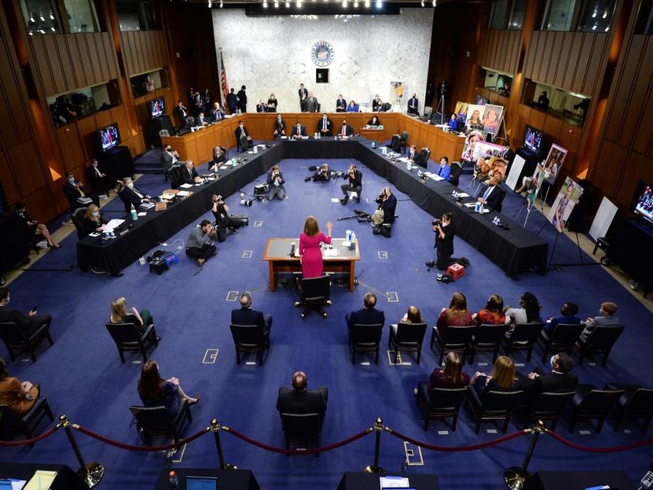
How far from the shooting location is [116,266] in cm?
891

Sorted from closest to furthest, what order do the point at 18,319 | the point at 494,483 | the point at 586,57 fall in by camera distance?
the point at 494,483, the point at 18,319, the point at 586,57

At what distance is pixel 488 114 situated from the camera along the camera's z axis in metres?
15.8

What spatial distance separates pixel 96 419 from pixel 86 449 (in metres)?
0.49

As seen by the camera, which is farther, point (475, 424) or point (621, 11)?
point (621, 11)

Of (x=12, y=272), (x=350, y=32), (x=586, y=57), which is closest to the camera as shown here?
(x=12, y=272)

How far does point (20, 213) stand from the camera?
9434 millimetres

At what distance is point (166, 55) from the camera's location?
17849 mm

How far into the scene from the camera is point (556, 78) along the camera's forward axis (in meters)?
12.8

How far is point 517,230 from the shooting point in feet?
30.5

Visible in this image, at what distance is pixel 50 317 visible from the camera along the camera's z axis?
686 cm

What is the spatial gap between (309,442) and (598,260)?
321 inches

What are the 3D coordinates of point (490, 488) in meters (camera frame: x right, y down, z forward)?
(1.89, 2.80, 4.80)

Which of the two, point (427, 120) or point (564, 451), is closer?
point (564, 451)

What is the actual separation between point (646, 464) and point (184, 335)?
22.4 feet

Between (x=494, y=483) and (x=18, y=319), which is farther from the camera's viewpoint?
(x=18, y=319)

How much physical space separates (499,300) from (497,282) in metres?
2.72

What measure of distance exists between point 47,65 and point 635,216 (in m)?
15.2

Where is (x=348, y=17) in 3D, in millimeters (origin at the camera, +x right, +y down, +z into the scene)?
(1050, -10743, 19650)

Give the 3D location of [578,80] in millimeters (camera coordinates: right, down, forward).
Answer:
(7112, -4659, 11778)

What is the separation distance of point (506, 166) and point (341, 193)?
567cm

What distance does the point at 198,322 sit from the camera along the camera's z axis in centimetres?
757

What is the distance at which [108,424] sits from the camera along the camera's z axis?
560 centimetres
